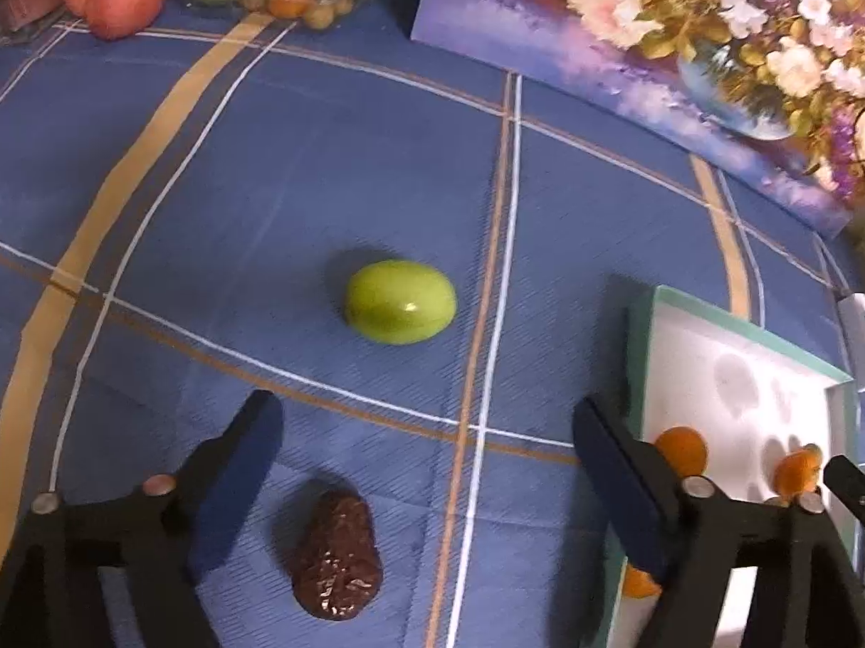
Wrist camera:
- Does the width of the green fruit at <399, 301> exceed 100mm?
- no
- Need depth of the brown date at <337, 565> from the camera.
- ~134mm
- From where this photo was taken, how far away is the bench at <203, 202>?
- ~219mm
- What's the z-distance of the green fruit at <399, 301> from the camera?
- ~187mm
